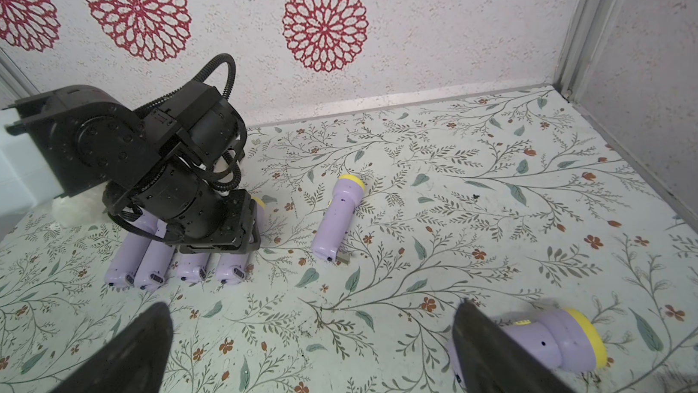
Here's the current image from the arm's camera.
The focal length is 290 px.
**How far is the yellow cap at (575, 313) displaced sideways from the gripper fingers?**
23.7 cm right.

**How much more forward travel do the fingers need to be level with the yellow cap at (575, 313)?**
11.4 cm.

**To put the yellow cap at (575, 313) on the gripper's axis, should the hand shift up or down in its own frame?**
Down.

